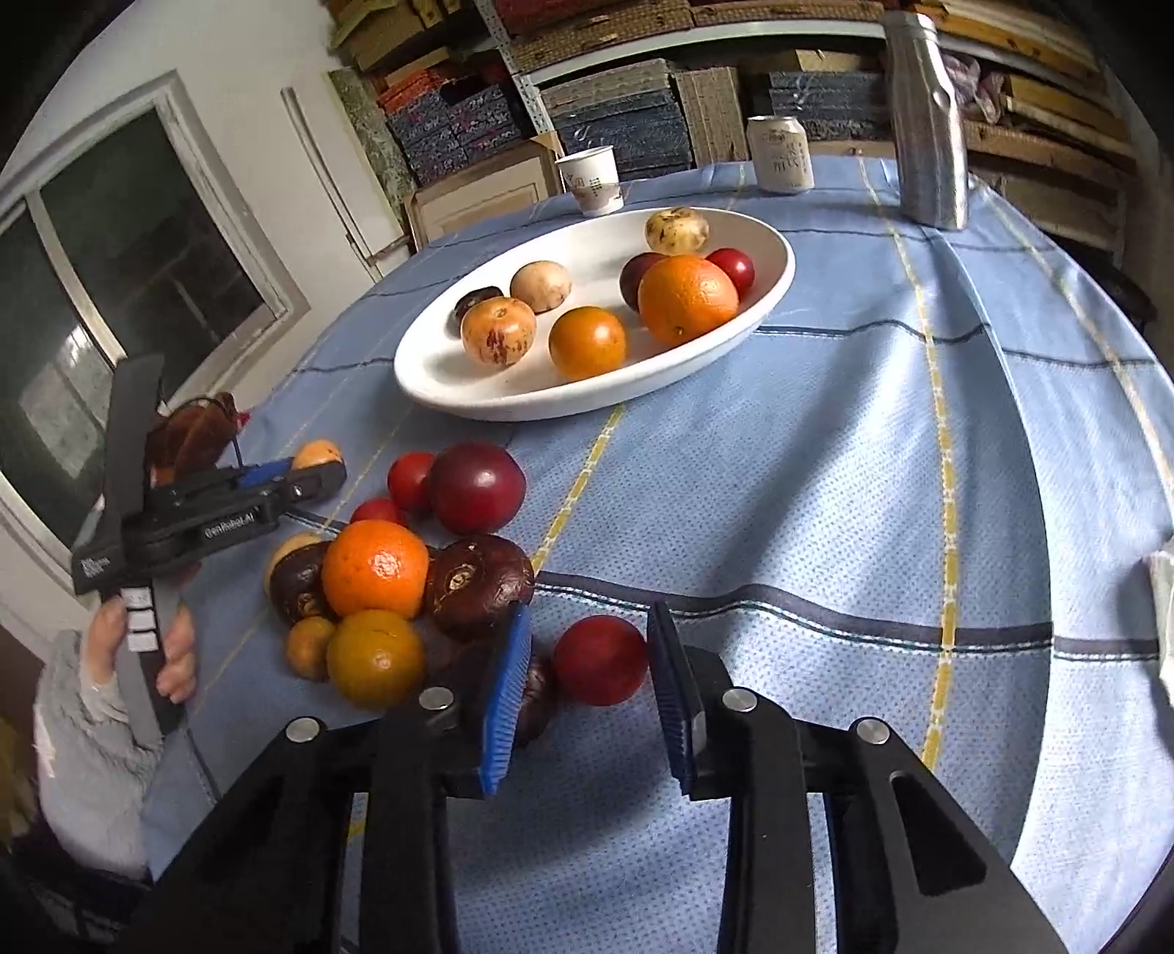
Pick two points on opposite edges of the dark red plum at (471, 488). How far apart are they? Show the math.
Real span ~ 4.1 cm
Edge pixels: (426, 493), (526, 482)
Apparent span = sqrt((526 - 426)**2 + (493 - 482)**2) = 101 px
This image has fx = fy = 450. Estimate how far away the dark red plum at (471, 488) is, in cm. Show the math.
Depth = focal length * real span / apparent span = 450 * 4.1 / 101 = 18.3 cm
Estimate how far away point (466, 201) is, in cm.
123.7
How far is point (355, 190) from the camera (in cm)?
117.3
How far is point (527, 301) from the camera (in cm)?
28.6
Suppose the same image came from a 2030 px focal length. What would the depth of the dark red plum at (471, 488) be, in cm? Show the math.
Depth = focal length * real span / apparent span = 2030 * 4.1 / 101 = 82.4 cm
